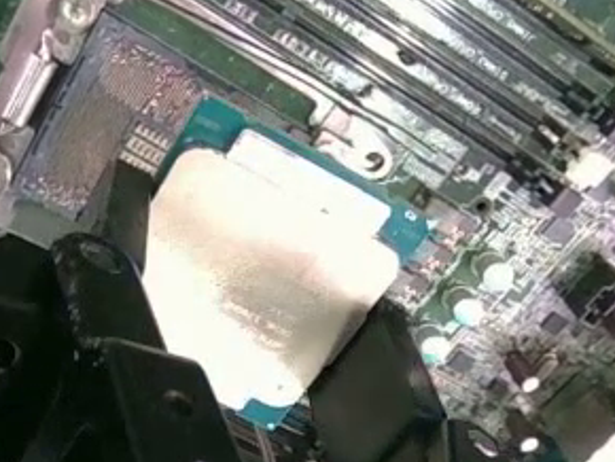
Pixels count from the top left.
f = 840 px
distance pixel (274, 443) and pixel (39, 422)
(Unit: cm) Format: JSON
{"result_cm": 16.0}
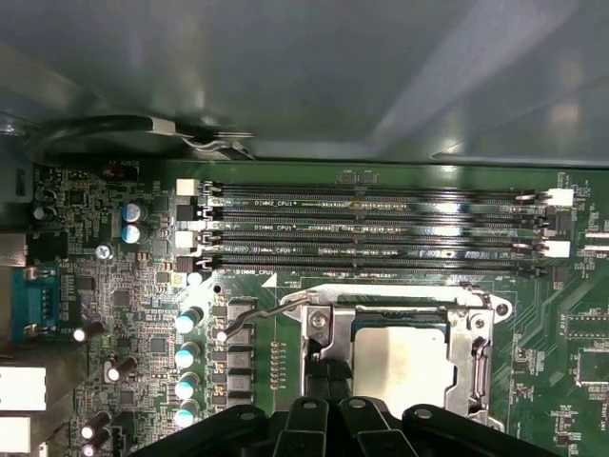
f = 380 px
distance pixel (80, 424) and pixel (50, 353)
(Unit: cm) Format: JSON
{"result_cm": 4.4}
